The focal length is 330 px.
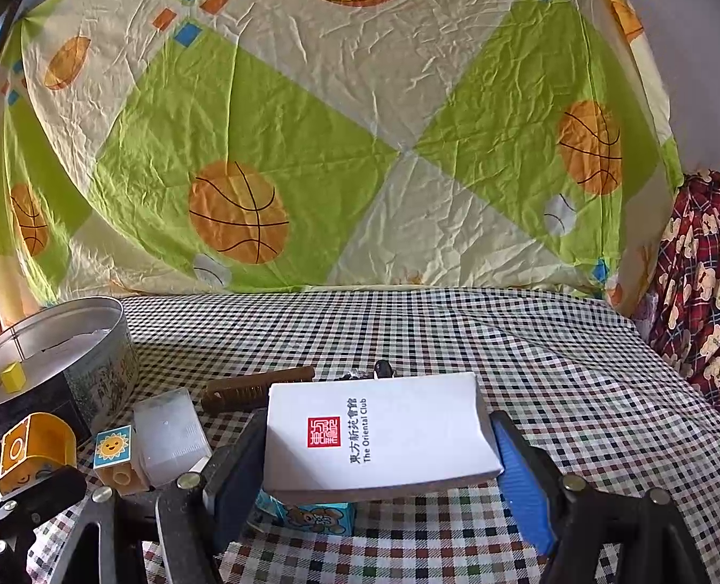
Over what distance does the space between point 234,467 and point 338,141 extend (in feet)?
1.381

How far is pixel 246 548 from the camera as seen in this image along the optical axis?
0.428 feet

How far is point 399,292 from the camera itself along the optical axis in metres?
0.488

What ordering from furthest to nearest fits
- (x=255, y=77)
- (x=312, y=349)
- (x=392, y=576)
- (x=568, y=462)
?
(x=255, y=77)
(x=312, y=349)
(x=568, y=462)
(x=392, y=576)

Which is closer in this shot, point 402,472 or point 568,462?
point 402,472

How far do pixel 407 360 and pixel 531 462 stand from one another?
9.89 inches

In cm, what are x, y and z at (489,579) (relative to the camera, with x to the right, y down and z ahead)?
(6.4, 14.4, 10.8)

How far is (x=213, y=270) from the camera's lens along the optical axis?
0.494m

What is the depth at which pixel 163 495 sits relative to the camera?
60 mm

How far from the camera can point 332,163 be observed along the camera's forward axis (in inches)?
16.71

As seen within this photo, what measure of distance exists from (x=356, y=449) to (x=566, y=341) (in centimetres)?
36.2

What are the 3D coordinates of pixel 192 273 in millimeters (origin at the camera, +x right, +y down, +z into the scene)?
(-279, -37, 497)

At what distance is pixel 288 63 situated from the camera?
368 mm

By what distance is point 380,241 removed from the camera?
0.474m

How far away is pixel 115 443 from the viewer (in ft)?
0.520

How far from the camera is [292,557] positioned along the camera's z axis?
12.8 cm

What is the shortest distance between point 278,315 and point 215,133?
0.915ft

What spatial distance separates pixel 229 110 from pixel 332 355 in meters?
0.364

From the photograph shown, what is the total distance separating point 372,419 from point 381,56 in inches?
17.97

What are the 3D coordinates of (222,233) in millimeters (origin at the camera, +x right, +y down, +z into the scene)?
(-205, -91, 457)

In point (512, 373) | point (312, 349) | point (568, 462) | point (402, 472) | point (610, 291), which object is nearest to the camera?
point (402, 472)

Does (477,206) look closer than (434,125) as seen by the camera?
No
